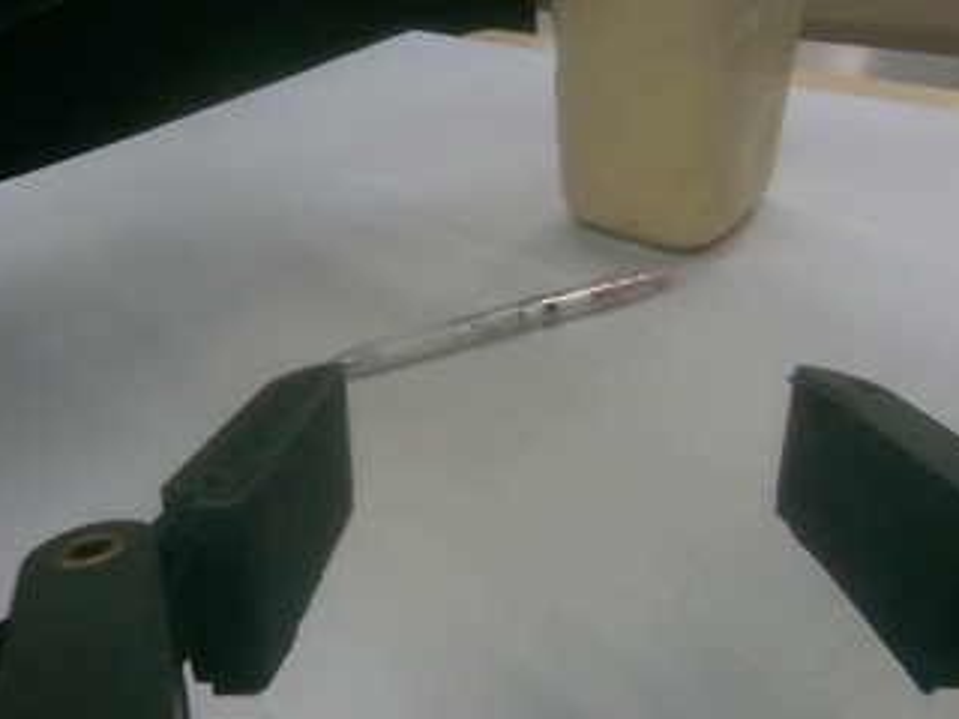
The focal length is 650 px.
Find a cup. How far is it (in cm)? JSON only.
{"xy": [672, 67], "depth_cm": 23.8}
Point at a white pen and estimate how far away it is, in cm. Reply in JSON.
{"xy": [624, 289], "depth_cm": 26.9}
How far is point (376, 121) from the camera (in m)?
0.46
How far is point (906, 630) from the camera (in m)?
0.08
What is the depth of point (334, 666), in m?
0.17
